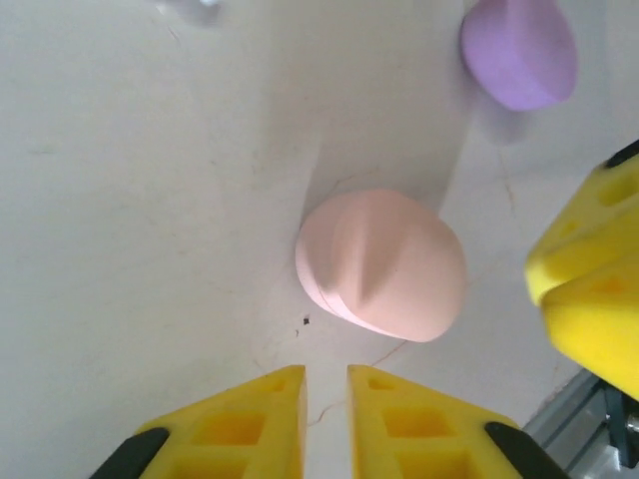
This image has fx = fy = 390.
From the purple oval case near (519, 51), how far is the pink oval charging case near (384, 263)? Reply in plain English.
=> Going straight from the purple oval case near (519, 51) to the pink oval charging case near (384, 263) covers 107 mm.
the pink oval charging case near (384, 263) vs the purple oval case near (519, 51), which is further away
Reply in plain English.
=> Of the pink oval charging case near (384, 263) and the purple oval case near (519, 51), the more remote from the camera is the purple oval case.
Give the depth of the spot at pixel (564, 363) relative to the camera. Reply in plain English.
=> In camera coordinates, the spot at pixel (564, 363) has a depth of 227 mm.
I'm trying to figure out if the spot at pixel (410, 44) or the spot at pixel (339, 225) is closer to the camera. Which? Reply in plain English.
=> Comparing the spot at pixel (410, 44) with the spot at pixel (339, 225), the nearer to the camera is the spot at pixel (339, 225).
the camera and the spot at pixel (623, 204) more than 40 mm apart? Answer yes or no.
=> yes
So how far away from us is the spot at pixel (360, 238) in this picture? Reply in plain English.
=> The z-distance from the camera to the spot at pixel (360, 238) is 109 mm.
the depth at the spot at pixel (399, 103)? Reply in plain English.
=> The depth of the spot at pixel (399, 103) is 149 mm.
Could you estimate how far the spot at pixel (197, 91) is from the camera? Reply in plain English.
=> The spot at pixel (197, 91) is at a depth of 106 mm.
